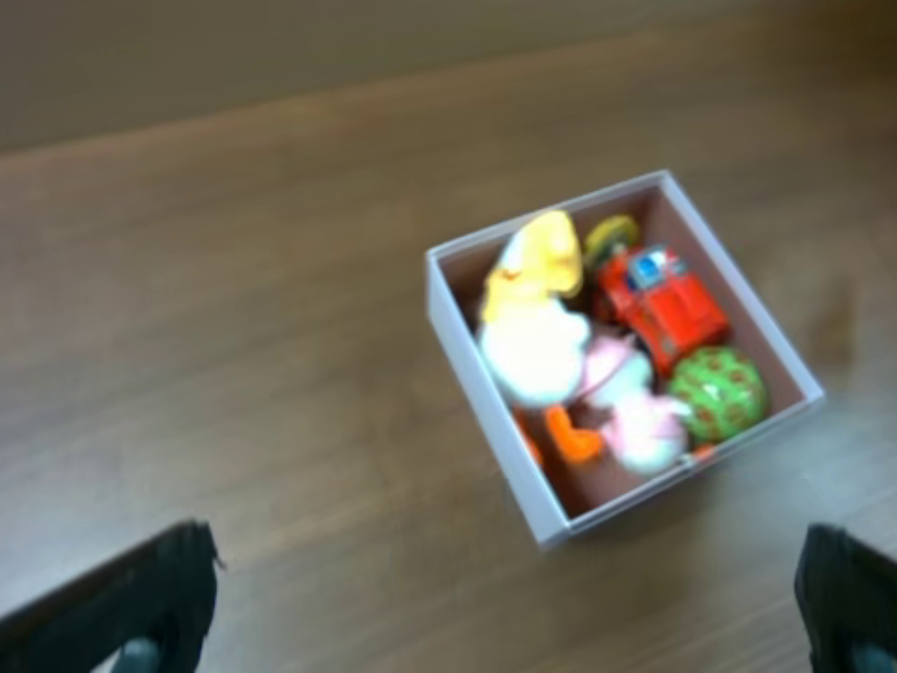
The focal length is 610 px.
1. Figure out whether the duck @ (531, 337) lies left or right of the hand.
right
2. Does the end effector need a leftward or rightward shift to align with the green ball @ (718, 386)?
Right, as far as I can tell.
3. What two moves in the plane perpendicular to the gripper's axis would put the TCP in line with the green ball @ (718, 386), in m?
You'd move 0.135m to the right and 0.130m down.
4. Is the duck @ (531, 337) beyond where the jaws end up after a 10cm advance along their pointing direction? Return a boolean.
true
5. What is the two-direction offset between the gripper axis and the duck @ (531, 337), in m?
The gripper should go 0.013m to the right and 0.099m down.
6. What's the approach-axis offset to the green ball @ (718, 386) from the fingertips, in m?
0.271m more.
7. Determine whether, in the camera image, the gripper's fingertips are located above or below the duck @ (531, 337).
The gripper's fingertips appear below the duck @ (531, 337) in the camera image.
